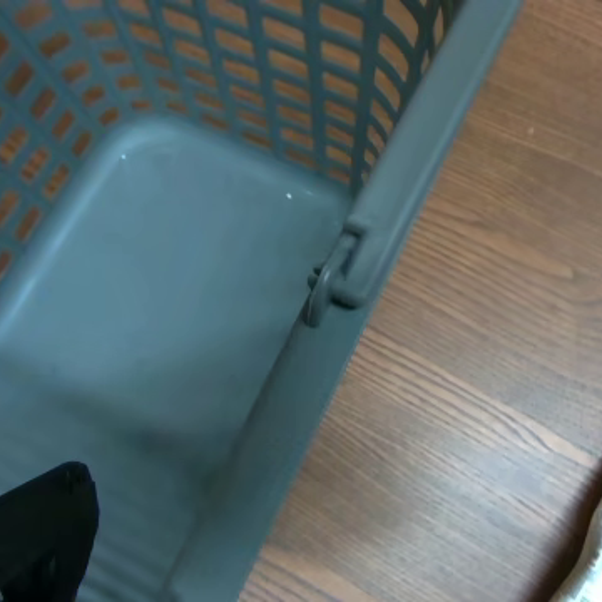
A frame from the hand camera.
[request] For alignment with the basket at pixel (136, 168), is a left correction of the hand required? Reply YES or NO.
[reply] YES
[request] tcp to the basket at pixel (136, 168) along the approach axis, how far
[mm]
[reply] 353
